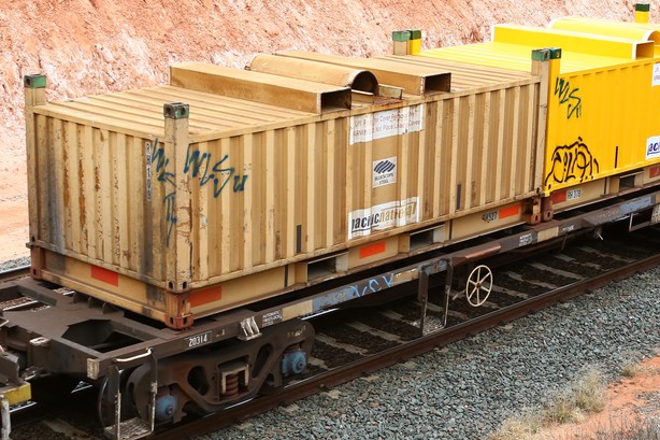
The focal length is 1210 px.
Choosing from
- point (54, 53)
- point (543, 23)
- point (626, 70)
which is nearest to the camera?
point (626, 70)

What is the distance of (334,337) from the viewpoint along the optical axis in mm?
13392

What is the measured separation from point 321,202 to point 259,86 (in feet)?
4.36

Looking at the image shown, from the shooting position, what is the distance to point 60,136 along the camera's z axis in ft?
36.3

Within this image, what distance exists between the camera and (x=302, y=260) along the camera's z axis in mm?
11375

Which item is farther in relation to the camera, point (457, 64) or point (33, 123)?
point (457, 64)

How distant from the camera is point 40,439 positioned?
10.7 m

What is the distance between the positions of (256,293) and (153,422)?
62.7 inches

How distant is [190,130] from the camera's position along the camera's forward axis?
405 inches

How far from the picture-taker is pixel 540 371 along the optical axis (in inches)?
501

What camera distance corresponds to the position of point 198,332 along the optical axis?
10481 mm

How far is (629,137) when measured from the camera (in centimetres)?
1505

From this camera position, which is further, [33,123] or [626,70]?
[626,70]

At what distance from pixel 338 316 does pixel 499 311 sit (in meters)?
1.88

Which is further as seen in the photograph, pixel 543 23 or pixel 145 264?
pixel 543 23

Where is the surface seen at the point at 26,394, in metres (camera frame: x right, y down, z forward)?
(-2.38, 1.36, 9.45)

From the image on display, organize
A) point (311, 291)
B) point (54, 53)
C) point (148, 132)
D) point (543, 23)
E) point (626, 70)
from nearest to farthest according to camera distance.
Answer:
point (148, 132) < point (311, 291) < point (626, 70) < point (54, 53) < point (543, 23)

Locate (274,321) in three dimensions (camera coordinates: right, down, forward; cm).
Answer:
(-51, 93, 1111)

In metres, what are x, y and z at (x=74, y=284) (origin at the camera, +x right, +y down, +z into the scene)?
(-2.42, 0.61, 11.45)

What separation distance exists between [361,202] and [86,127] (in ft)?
8.96

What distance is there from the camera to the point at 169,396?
10571 mm

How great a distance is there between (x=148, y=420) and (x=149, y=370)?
0.50 metres

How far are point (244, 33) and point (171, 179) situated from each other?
56.9 feet
